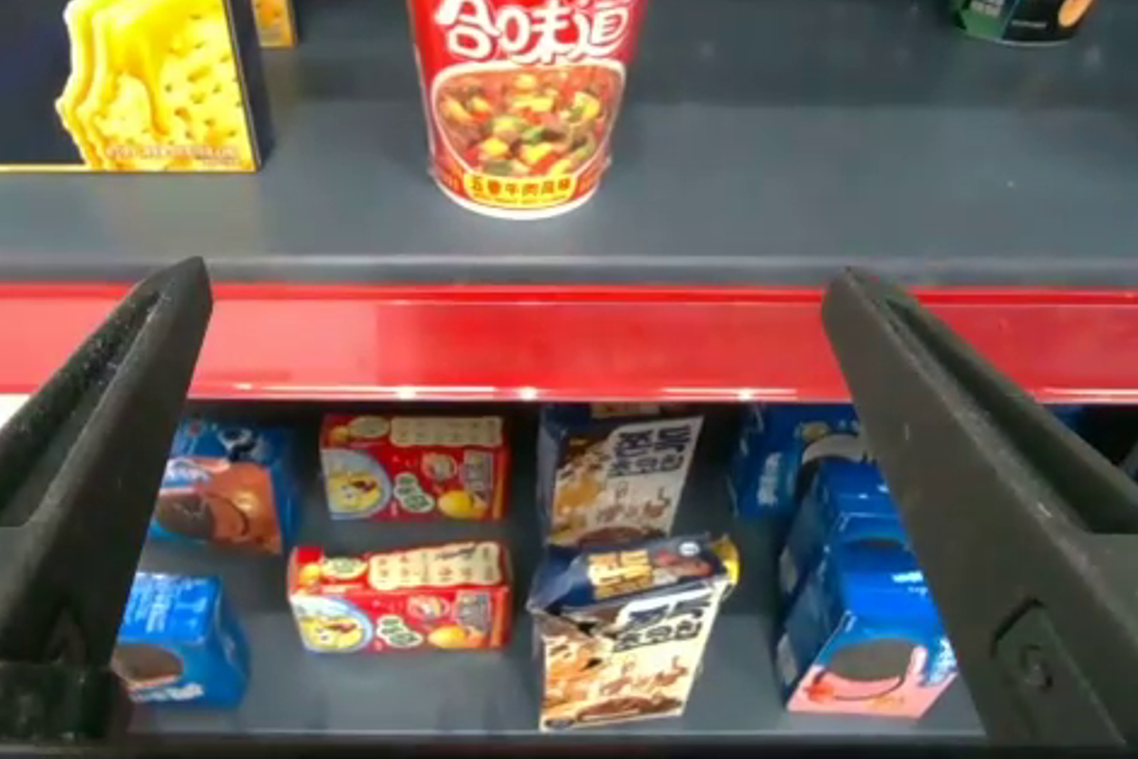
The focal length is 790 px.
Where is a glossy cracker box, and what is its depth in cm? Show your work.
Location: (414, 467)
Opposite edges: (322, 466), (508, 466)
Size in pixels = 508 - 322 = 186 px
Actual size ≈ 14.9 cm
Distance = focal length × actual size / size in pixels = 790 × 14.9 / 186 = 63.3 cm
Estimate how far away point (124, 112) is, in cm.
29.7
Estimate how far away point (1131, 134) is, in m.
0.35
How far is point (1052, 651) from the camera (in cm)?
7.6
